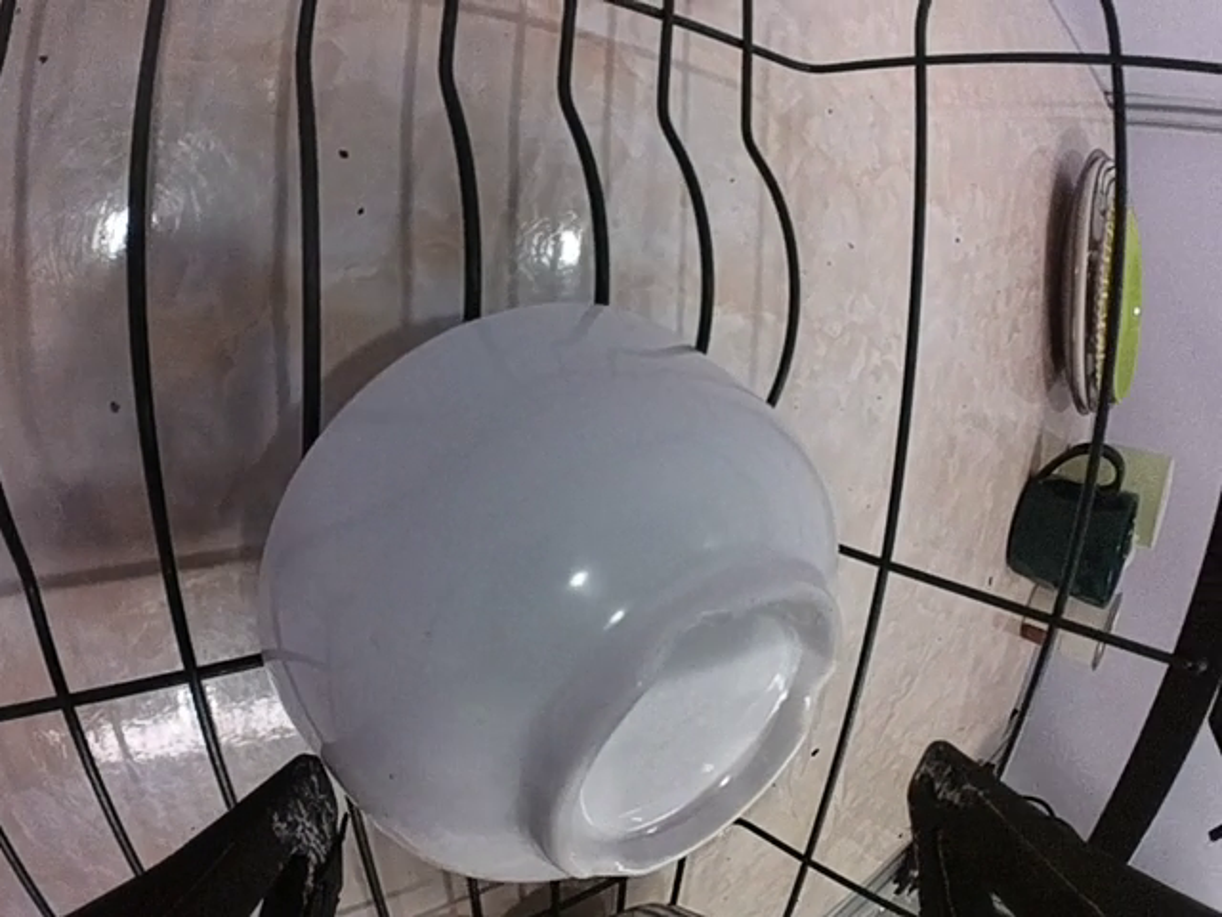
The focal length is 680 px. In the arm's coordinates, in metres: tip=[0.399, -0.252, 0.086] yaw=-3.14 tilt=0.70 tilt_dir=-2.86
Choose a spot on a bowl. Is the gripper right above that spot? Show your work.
Bowl: at (548, 629)
Going straight down, the gripper lands at: (616, 790)
Offset right in the image ≈ -0.010 m
Offset up in the image ≈ 0.032 m
Image right, in the arm's axes = (cos(yaw), sin(yaw)) = (cos(-3.14), sin(-3.14)) = (-1.000, -0.002)
Image up, in the arm's axes = (-sin(yaw), cos(yaw)) = (0.002, -1.000)
Move = offset right * image right + offset up * image up = -0.010 * (-1.000, -0.002) + 0.032 * (0.002, -1.000) = (0.010, -0.032) m
Goal = tip + move = (0.399, -0.252) + (0.010, -0.032) = (0.409, -0.284) m
Distance to move = sqrt(0.010^2 + (-0.032)^2) = 0.034 m
Lined up (within 0.02 m)? 0.034 >= 0.02, so no
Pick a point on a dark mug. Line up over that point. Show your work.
Dark mug: at (1041, 530)
Going straight down, the gripper lands at: (616, 790)
Offset right in the image ≈ 0.426 m
Offset up in the image ≈ -0.093 m (measured in the arm's xy plane; from this camera angle, the point appears above the landing spot)
Image right, in the arm's axes = (cos(yaw), sin(yaw)) = (cos(-3.14), sin(-3.14)) = (-1.000, -0.002)
Image up, in the arm's axes = (-sin(yaw), cos(yaw)) = (0.002, -1.000)
Move = offset right * image right + offset up * image up = 0.426 * (-1.000, -0.002) + (-0.093) * (0.002, -1.000) = (-0.426, 0.092) m
Goal = tip + move = (0.399, -0.252) + (-0.426, 0.092) = (-0.027, -0.160) m
Distance to move = sqrt((-0.426)^2 + 0.092^2) = 0.436 m
Already lined up (within 0.02 m)? 0.436 >= 0.02, so no
